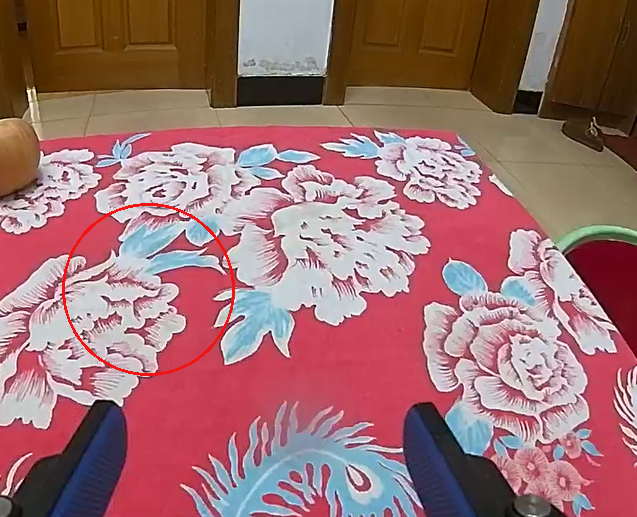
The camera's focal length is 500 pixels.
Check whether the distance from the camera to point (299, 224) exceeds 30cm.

Yes

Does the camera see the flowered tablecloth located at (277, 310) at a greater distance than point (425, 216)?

No

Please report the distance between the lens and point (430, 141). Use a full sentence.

The photo places point (430, 141) at a depth of 51.5cm.

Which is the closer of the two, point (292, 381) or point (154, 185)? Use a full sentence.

Of the two, point (292, 381) and point (154, 185), the one nearest the camera is point (292, 381).

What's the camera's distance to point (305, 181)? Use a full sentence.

The camera sees point (305, 181) at a depth of 41.4cm.

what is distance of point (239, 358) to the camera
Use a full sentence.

Measured from the camera, point (239, 358) is 26.2cm away.

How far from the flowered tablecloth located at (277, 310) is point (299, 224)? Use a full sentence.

The segment joining point (299, 224) and the flowered tablecloth located at (277, 310) has a length of 8.9cm.

